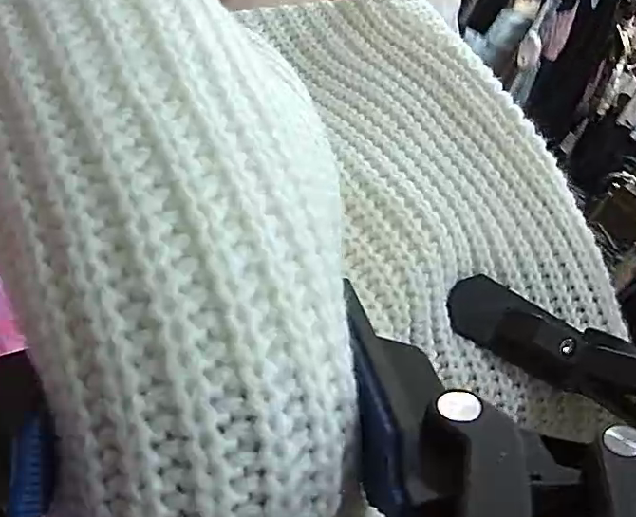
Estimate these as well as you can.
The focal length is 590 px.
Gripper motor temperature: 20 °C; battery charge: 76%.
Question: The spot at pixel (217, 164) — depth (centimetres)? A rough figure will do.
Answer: About 9 centimeters

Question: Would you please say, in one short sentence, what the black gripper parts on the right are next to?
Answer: The black gripper parts are next to the pale ribbed fabric.

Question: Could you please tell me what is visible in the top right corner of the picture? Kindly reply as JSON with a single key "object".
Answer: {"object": "hanging clothes"}

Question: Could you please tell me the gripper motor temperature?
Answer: It is 20 °C.

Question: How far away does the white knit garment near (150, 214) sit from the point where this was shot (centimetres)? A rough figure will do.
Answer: About 8 centimeters

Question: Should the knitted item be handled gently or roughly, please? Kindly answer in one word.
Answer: Gently

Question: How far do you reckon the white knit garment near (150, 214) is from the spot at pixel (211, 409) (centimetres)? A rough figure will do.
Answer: About 3 centimeters

